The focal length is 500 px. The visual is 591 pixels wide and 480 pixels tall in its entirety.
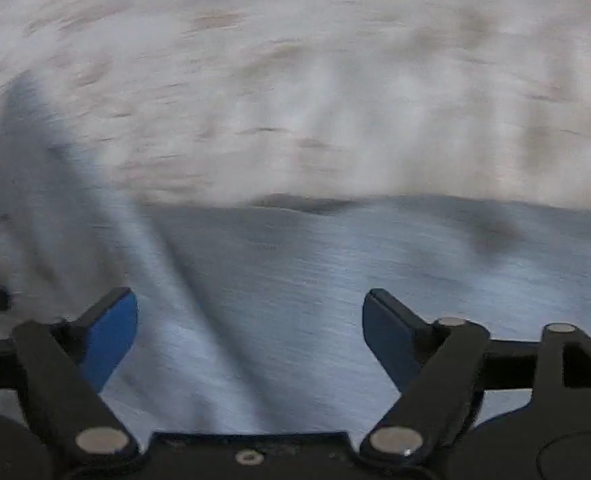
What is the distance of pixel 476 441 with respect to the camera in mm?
60

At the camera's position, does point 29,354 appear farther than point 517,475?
Yes

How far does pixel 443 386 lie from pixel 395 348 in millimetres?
37

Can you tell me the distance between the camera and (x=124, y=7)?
0.485 metres

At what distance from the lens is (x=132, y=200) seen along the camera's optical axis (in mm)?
377

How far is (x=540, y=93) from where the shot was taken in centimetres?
27.9

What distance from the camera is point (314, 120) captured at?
1.118ft

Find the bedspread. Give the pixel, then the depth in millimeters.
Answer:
[372,4], 352 millimeters

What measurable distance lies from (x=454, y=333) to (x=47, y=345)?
0.077 m

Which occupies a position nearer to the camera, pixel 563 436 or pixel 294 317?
pixel 563 436

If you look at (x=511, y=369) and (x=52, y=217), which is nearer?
(x=511, y=369)

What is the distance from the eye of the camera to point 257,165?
348 millimetres

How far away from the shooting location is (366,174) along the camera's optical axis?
1.025ft

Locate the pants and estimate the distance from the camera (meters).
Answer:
[372, 273], 0.269 meters

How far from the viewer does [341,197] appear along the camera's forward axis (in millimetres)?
313

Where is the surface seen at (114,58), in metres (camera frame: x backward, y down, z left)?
(-0.456, -0.182, 0.181)

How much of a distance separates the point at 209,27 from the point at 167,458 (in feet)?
1.398

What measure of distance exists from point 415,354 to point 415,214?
175 millimetres

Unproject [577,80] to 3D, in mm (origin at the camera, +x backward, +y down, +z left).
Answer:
(-270, -95, -182)
